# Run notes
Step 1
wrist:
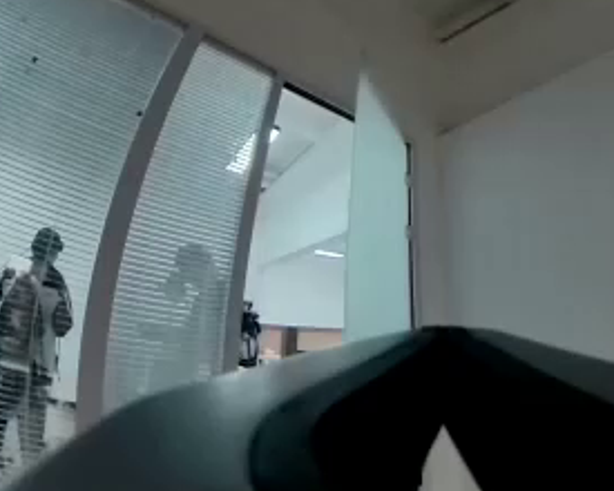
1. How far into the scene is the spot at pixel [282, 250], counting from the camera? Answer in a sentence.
Judging by eye, the spot at pixel [282, 250] is 5.0 feet from the camera.
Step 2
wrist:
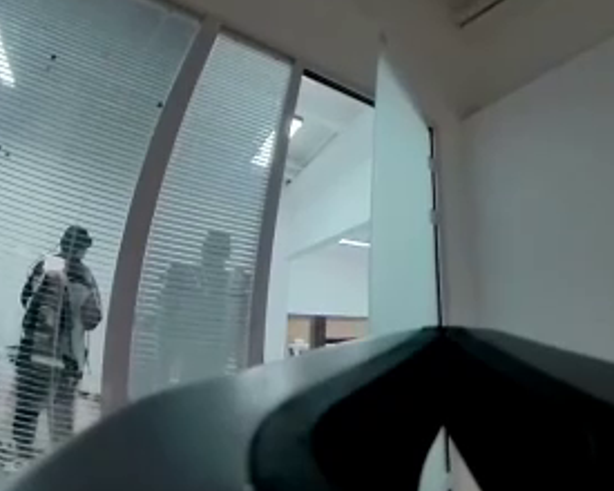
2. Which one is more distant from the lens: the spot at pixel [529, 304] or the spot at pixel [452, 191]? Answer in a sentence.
Of the spot at pixel [529, 304] and the spot at pixel [452, 191], the more distant from the viewpoint is the spot at pixel [452, 191].
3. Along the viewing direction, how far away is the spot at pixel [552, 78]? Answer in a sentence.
The estimated depth of the spot at pixel [552, 78] from the camera is 4.4 feet.
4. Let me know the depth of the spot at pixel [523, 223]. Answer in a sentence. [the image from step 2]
The depth of the spot at pixel [523, 223] is 4.9 feet.
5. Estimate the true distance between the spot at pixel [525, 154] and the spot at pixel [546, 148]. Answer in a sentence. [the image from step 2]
The spot at pixel [546, 148] lies at a distance from the spot at pixel [525, 154] of about 0.4 feet.
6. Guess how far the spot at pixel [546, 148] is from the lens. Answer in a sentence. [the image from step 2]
The camera's distance to the spot at pixel [546, 148] comes out to 4.5 feet.
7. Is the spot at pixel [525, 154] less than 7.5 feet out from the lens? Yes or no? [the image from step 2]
yes
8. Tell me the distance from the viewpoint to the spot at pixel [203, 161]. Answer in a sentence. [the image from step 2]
The spot at pixel [203, 161] appears at a camera distance of 4.3 feet.
